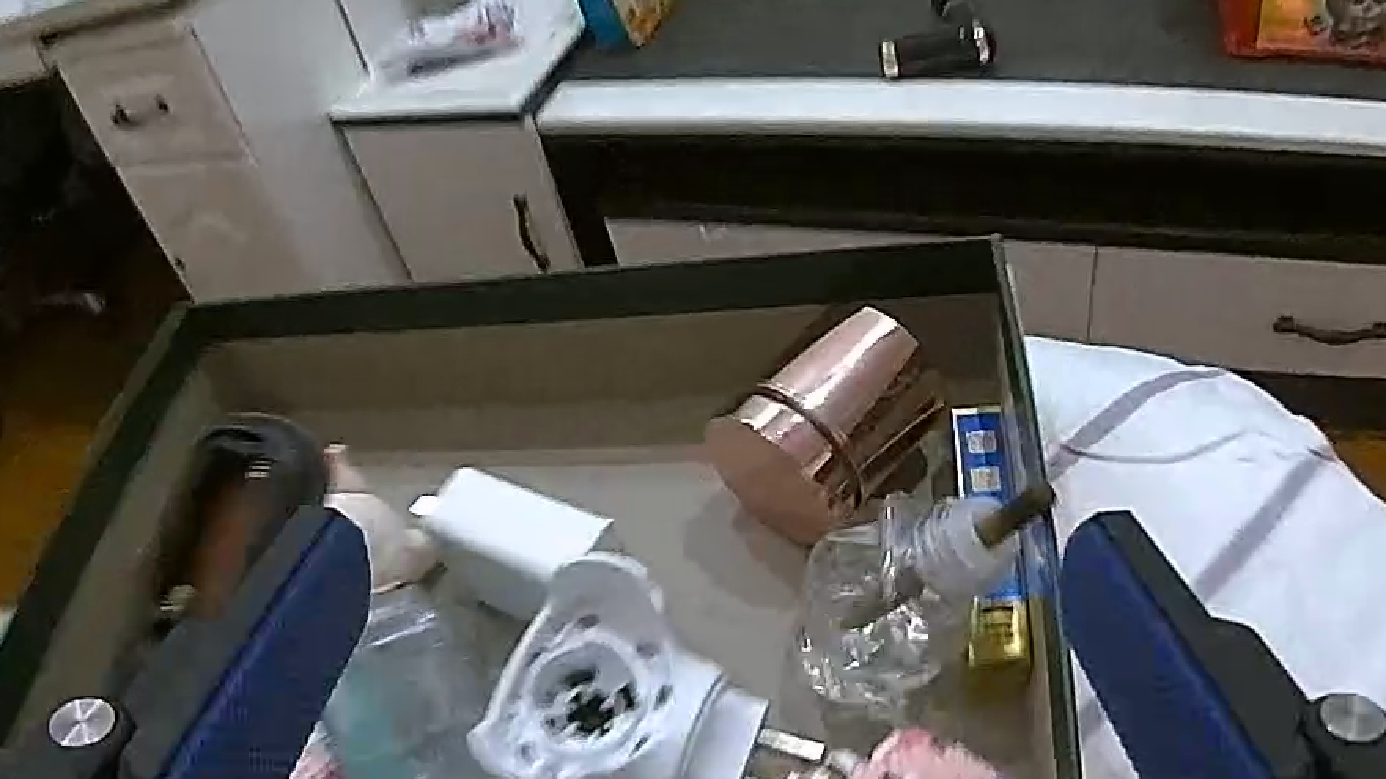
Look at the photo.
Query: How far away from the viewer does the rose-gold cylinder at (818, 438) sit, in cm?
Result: Approximately 23.9 cm.
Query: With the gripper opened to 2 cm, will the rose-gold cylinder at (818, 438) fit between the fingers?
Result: No.
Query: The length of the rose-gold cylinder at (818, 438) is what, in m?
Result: Approximately 0.063 m.
